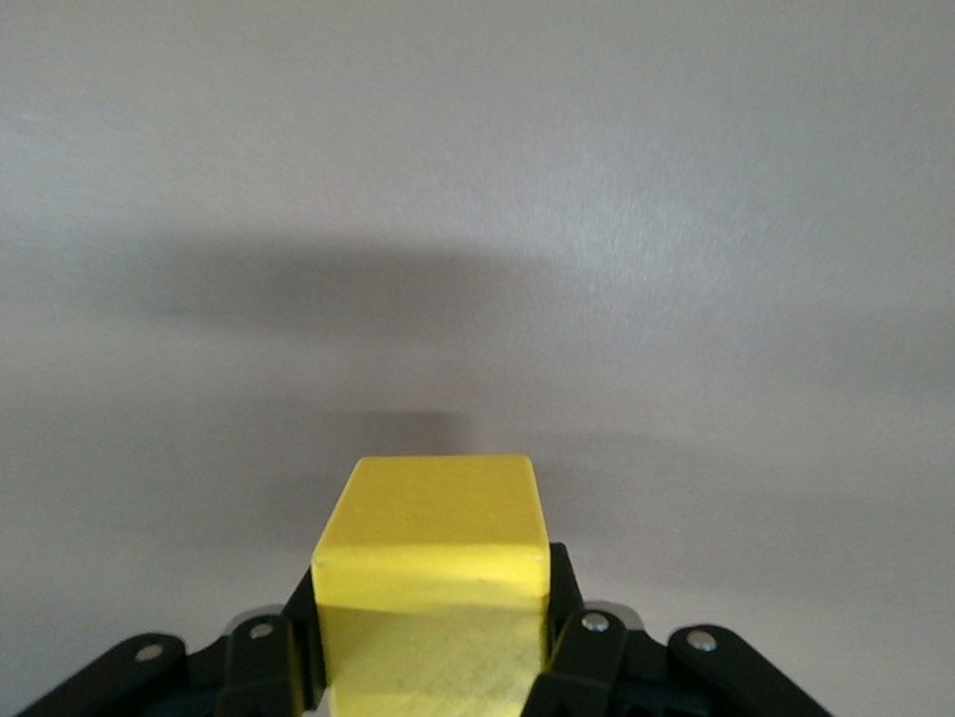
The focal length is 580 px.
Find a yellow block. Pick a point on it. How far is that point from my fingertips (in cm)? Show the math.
Where the fingertips would meet: pixel (442, 571), depth ≈ 16.4 cm
Yellow block: pixel (433, 556), depth ≈ 12.3 cm
Ahead = object depth - fingertip depth = 12.3 - 16.4 = -4.1 cm
Right of the fingertips ≈ 0.1 cm
Down from the fingertips ≈ -1.8 cm
Distance = √(ahead² + right² + down²) = √((-4.1)² + 0.1² + (-1.8)²) = 4.5 cm
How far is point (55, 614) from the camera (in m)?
0.235
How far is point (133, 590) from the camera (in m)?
0.232
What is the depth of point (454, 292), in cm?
21.0
